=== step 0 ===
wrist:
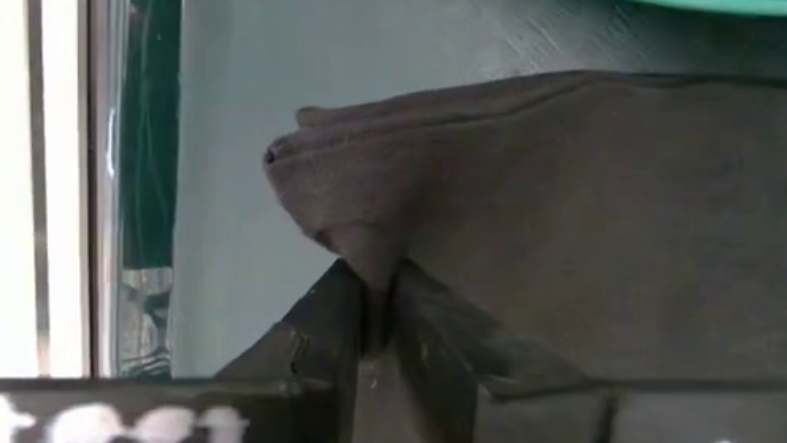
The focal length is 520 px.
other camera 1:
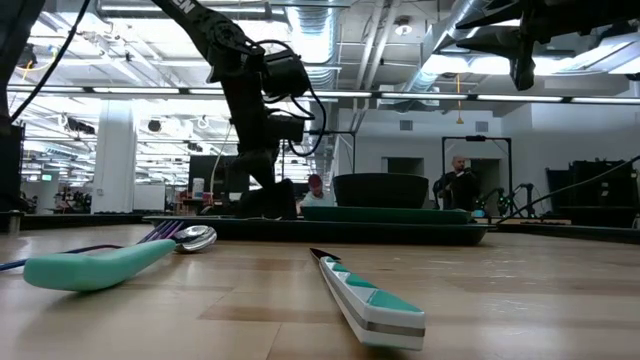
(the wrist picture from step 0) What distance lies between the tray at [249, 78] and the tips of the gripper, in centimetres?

Approximately 12.5 centimeters

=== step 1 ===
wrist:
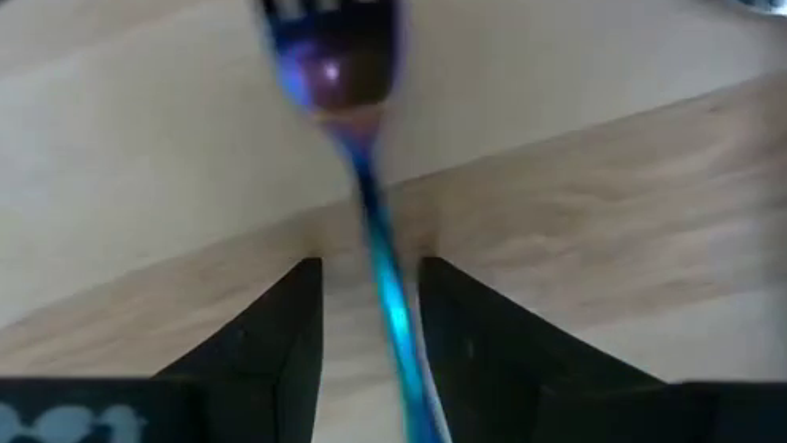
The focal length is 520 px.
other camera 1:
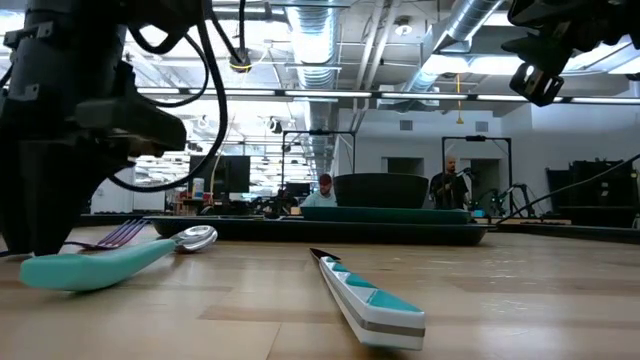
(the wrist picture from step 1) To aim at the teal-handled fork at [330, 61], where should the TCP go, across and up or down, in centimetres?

1.0 centimeters left and 4.6 centimeters up

